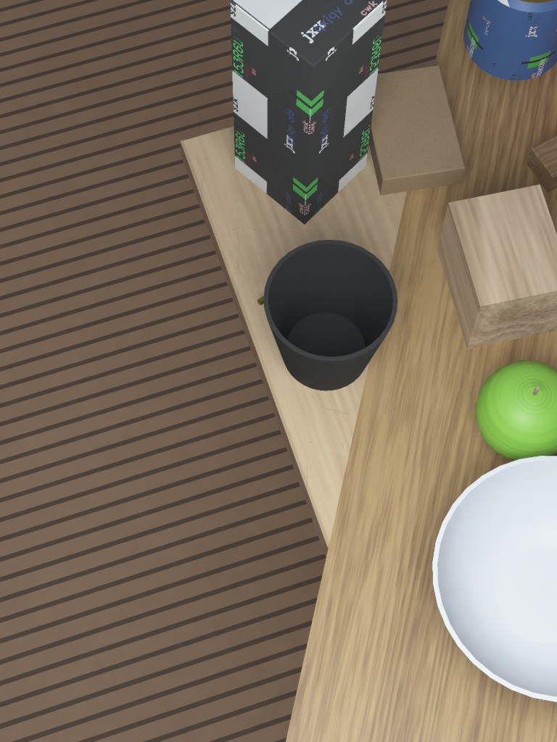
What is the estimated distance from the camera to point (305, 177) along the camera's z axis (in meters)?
1.036

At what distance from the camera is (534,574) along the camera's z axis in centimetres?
99.6

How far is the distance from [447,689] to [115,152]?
1.170 m

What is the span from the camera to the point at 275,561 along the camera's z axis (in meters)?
1.778

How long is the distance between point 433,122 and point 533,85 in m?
0.095

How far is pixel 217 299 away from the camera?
6.254 feet

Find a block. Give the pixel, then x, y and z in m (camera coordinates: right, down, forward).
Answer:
(501, 265), at (0.147, -0.070, 1.008)

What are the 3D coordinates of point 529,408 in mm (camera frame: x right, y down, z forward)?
(161, 24, 979)

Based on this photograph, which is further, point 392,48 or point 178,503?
point 392,48

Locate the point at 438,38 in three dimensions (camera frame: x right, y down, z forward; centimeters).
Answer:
(21.6, -44.9, 205.9)

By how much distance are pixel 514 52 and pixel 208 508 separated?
2.750 feet

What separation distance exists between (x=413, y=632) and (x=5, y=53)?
1295 mm

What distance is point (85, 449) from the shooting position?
1.828m

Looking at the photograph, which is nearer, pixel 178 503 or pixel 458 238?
pixel 458 238

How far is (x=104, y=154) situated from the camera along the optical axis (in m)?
1.984

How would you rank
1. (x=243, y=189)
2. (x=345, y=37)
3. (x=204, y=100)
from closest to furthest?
(x=345, y=37) < (x=243, y=189) < (x=204, y=100)

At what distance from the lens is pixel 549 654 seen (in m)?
0.975

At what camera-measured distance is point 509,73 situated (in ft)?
3.713
